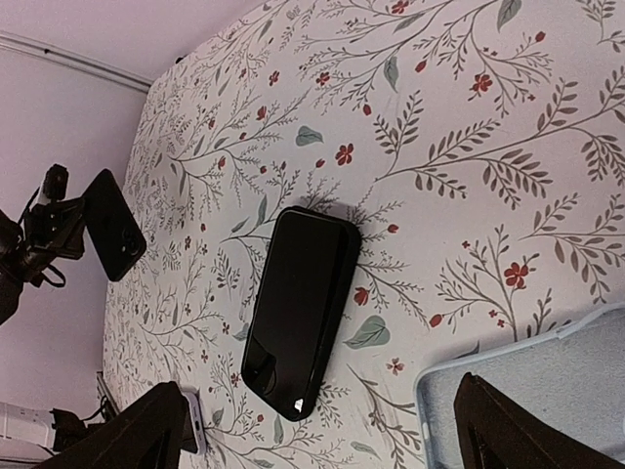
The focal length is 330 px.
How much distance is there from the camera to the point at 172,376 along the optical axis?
1.224ft

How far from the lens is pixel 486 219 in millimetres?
161

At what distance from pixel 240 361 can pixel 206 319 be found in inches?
2.79

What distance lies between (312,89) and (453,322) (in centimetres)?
21.5

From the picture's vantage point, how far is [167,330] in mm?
394

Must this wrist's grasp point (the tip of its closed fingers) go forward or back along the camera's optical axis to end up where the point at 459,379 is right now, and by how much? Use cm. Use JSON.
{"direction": "forward", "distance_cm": 6.1}

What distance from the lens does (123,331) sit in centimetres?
52.9

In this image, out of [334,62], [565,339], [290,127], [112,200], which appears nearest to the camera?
[565,339]

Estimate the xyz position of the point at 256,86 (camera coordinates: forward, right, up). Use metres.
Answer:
(0.334, -0.063, 0.158)

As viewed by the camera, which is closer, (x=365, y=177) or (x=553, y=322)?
(x=553, y=322)

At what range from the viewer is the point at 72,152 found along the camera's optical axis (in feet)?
1.992

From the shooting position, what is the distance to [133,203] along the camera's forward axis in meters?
0.568

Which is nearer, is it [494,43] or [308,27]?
[494,43]

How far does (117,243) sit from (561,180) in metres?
0.419

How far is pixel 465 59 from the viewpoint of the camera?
17.8 centimetres

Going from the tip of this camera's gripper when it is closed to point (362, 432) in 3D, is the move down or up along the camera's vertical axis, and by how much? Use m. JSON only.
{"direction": "down", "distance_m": 0.077}

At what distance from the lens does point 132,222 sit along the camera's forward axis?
1.150 feet

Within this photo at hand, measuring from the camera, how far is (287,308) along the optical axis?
23.3 cm

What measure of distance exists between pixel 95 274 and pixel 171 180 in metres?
0.425

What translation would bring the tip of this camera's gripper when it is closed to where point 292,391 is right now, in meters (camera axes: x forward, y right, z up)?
(0.125, -0.017, -0.060)

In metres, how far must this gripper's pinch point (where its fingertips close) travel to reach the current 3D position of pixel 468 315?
0.105

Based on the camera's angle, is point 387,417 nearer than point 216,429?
Yes

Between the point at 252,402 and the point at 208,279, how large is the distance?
134 millimetres

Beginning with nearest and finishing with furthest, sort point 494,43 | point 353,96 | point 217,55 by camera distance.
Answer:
point 494,43 < point 353,96 < point 217,55

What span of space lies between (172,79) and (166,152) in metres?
0.182

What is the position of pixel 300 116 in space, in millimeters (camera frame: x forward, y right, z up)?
(275, -12, 100)

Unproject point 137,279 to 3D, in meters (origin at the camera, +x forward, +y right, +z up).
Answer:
(0.496, -0.293, -0.077)
